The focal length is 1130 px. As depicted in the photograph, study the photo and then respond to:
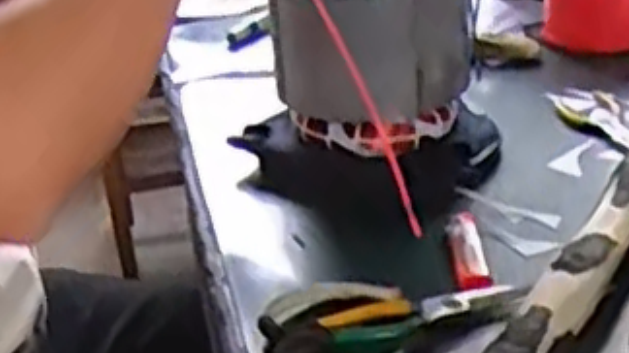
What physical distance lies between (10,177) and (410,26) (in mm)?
368

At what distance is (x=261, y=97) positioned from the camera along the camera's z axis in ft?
3.89

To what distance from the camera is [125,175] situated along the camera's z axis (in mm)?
2181

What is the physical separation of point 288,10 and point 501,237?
0.773ft

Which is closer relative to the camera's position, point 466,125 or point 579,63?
point 466,125

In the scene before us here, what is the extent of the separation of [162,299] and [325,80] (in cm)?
37.2

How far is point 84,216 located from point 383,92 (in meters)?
1.43

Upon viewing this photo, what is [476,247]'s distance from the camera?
817mm

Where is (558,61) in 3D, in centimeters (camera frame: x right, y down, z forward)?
(23.9, -11.4, 114.1)

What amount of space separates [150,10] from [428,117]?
1.089 feet

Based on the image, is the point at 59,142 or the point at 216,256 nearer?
the point at 59,142

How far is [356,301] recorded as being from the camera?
741 mm

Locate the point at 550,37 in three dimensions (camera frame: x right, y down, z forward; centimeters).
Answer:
(23.0, -13.7, 113.6)

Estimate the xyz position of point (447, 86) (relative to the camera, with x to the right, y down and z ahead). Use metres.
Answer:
(0.104, -0.071, 0.904)

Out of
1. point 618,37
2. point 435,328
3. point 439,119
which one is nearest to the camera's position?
point 435,328

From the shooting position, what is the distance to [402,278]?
885 millimetres

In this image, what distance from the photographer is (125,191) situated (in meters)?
2.20

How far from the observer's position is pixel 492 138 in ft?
3.01

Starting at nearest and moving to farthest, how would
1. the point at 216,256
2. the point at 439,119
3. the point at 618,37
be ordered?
the point at 216,256 < the point at 439,119 < the point at 618,37

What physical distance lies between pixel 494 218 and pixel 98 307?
450 mm

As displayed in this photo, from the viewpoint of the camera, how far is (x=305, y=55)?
0.89 metres

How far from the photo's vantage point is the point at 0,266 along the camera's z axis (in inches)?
34.07

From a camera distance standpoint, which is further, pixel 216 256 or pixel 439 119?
pixel 439 119
